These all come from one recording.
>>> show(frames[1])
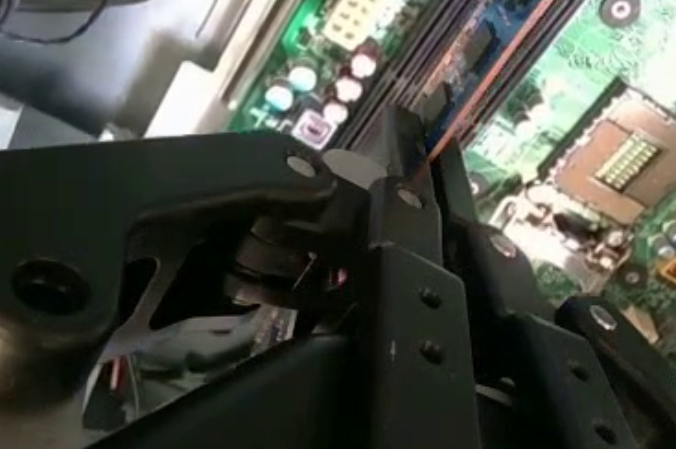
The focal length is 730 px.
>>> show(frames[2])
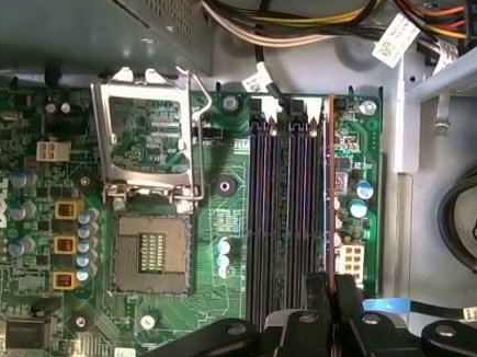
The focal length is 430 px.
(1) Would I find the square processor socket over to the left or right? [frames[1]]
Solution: right
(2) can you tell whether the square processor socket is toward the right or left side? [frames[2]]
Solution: left
